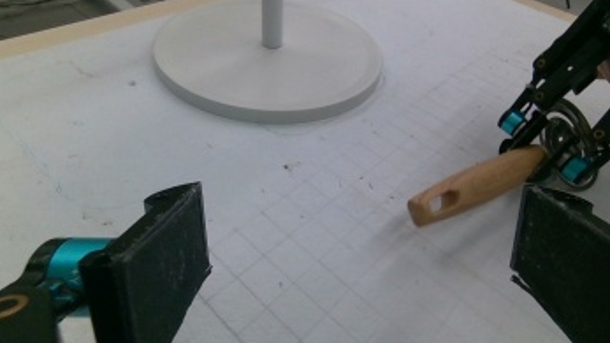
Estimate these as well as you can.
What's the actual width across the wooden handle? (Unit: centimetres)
2.3 centimeters
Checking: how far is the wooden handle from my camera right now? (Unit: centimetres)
23.7 centimeters
